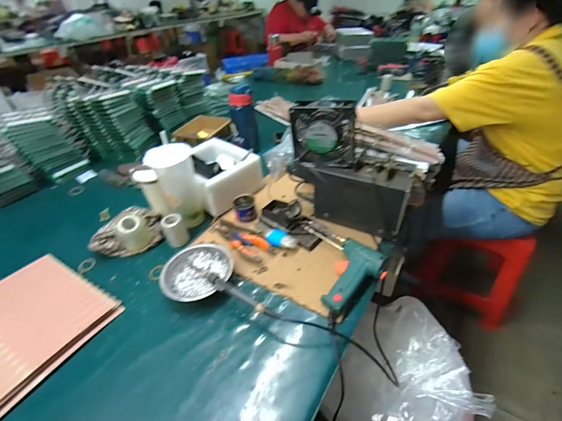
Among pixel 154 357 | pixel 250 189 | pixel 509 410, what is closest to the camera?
pixel 154 357

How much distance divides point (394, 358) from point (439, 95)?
710 mm

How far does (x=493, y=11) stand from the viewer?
0.811 m

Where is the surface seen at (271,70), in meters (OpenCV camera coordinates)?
(-0.055, -0.815, 1.684)

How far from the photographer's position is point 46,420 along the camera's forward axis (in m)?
0.390

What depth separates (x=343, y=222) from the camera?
633 mm

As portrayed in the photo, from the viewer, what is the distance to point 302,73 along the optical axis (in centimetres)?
149.5

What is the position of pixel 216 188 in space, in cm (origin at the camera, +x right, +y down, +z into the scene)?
(-14.8, -5.0, 66.7)

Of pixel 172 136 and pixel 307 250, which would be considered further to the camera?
pixel 172 136

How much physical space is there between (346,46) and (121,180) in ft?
5.378

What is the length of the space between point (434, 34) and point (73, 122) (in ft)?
8.162

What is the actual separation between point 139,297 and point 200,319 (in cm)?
13.4

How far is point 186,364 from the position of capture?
1.452 ft

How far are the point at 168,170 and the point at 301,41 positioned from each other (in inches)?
75.93

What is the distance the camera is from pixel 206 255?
23.10 inches

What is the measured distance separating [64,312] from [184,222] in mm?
262

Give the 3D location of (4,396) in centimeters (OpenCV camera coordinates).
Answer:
(-38.2, 25.8, 41.1)

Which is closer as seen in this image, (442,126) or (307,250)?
(307,250)

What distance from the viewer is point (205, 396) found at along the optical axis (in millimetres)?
408

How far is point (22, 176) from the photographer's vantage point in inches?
31.62

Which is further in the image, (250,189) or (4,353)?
(250,189)

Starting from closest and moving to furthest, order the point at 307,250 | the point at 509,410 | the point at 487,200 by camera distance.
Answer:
the point at 307,250
the point at 487,200
the point at 509,410

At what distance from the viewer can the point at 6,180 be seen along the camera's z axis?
0.783 meters
